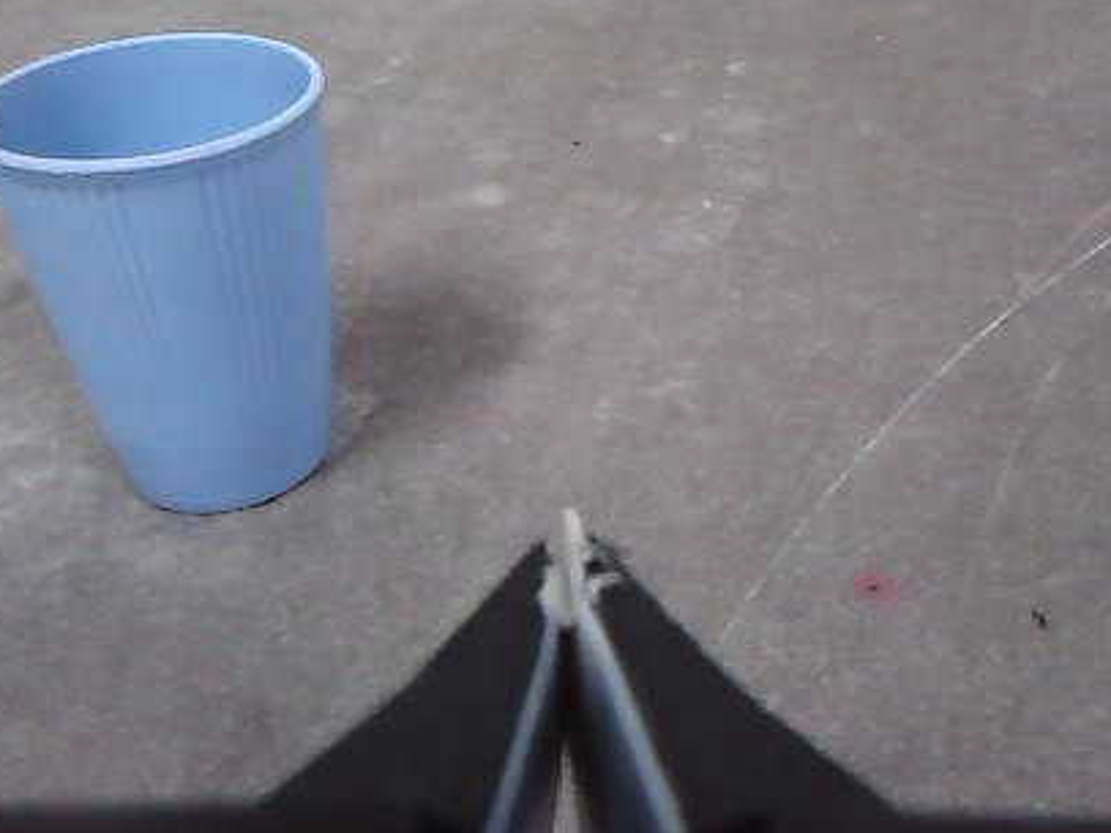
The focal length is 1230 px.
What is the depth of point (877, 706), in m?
0.267
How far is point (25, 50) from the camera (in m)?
0.639
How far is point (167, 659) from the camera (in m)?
0.287
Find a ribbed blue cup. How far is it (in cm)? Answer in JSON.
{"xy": [151, 167], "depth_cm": 24.7}
